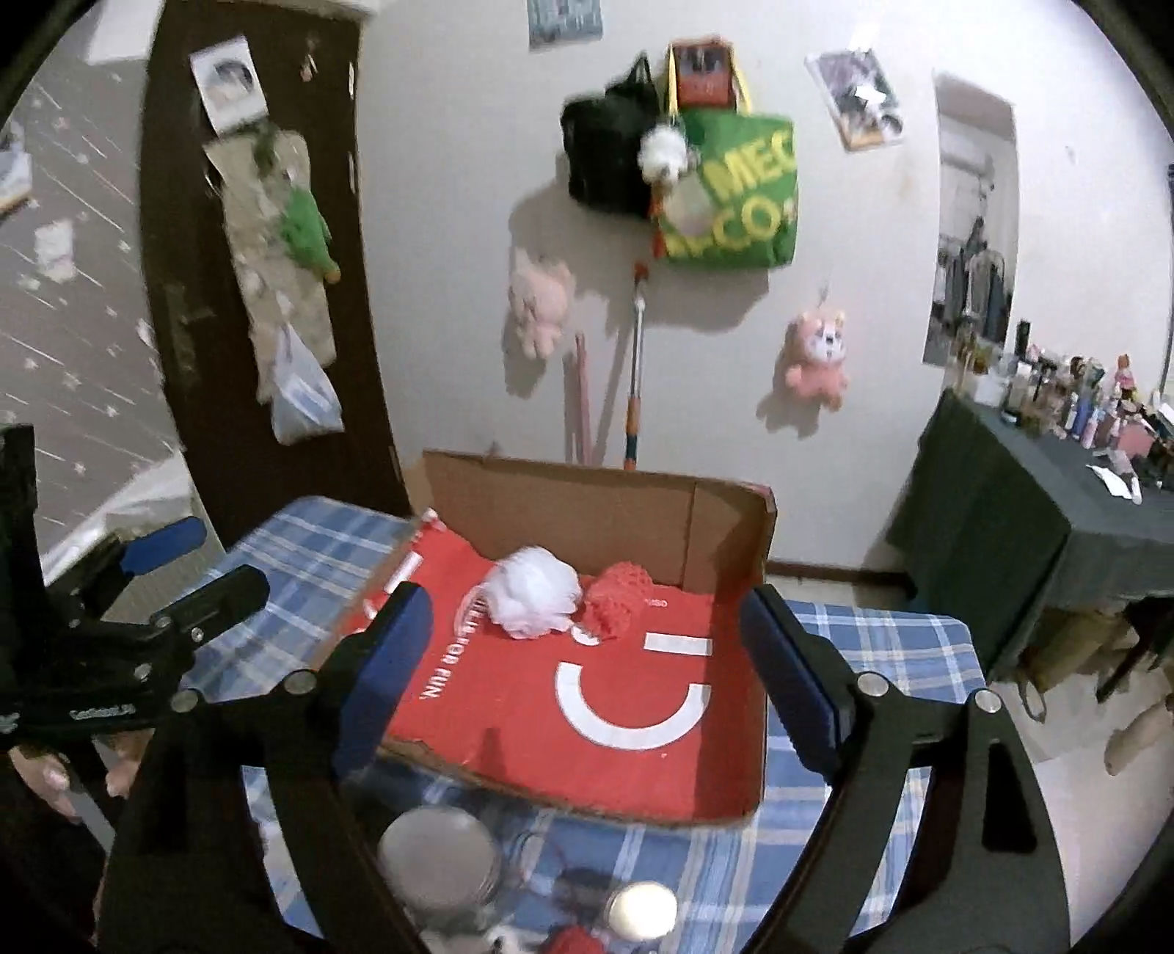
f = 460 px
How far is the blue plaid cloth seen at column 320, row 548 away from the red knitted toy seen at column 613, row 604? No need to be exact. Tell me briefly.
41 cm or so.

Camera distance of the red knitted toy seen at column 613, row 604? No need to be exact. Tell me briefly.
That's 40 cm.

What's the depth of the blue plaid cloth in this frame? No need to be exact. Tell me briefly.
About 53 cm from the camera.

